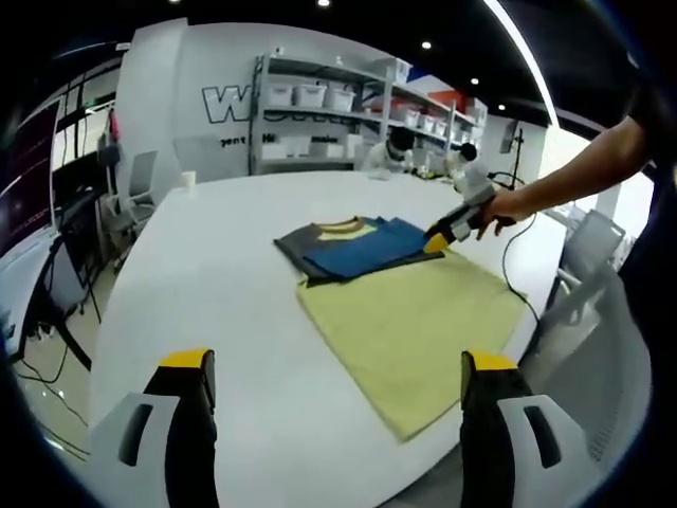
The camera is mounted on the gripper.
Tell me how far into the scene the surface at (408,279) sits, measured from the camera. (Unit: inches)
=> 14.2 in
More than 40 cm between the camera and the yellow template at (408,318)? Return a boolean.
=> false
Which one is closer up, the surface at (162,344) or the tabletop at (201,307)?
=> the surface at (162,344)
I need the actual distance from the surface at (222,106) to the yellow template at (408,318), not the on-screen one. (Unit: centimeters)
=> 276.4 cm
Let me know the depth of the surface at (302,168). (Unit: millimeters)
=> 2595 mm
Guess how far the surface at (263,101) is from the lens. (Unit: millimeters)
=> 1638 mm
